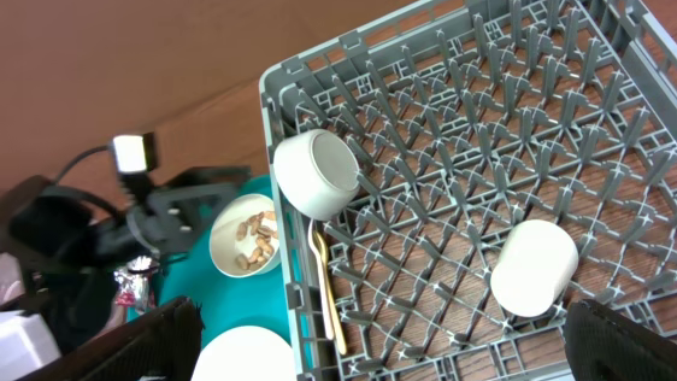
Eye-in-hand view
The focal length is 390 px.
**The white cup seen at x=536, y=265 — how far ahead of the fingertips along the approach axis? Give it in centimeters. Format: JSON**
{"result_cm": 21.5}

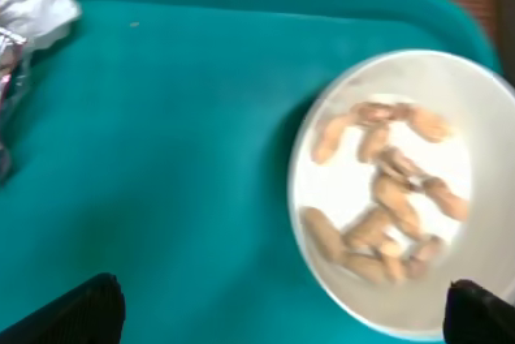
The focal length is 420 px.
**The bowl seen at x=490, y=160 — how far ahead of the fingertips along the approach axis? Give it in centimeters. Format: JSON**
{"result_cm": 11.3}

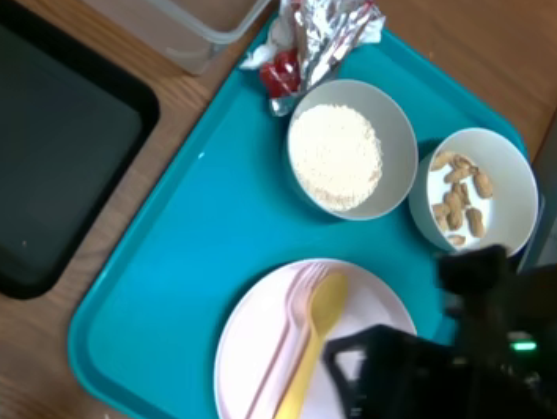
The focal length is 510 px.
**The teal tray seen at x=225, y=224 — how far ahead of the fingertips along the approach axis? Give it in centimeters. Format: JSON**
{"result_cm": 31.1}

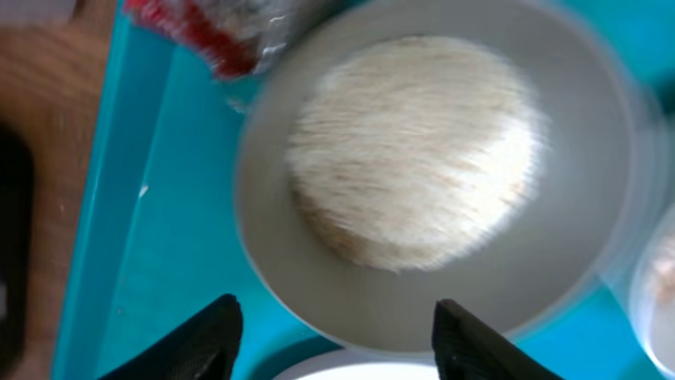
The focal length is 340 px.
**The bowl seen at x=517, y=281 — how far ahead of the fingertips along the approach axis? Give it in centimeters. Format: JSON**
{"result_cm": 3.0}

